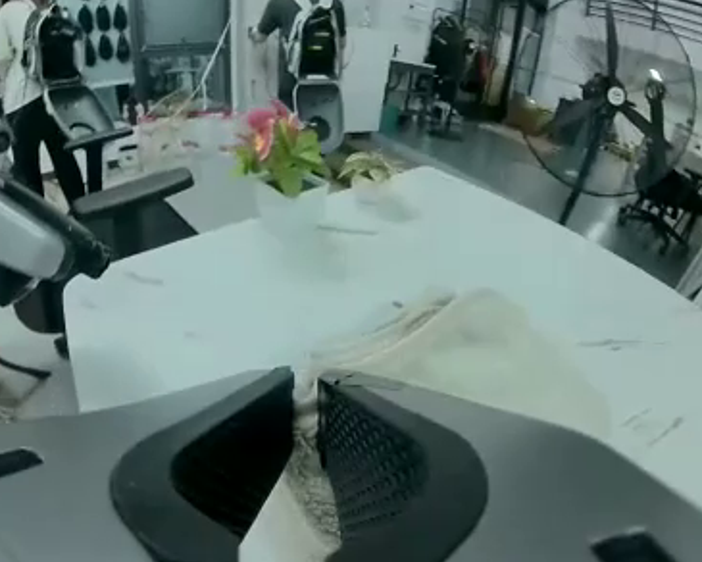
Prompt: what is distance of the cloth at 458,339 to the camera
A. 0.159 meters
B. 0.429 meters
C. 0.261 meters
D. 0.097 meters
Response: C

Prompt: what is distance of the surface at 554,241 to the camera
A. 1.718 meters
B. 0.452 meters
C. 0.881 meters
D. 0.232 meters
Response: B

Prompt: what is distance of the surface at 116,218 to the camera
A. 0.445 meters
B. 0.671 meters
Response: A

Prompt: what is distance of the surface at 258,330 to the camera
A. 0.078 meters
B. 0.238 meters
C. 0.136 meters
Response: B

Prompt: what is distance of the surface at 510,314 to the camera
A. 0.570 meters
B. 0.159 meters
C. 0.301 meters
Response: C

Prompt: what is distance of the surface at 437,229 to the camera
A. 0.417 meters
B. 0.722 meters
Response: A

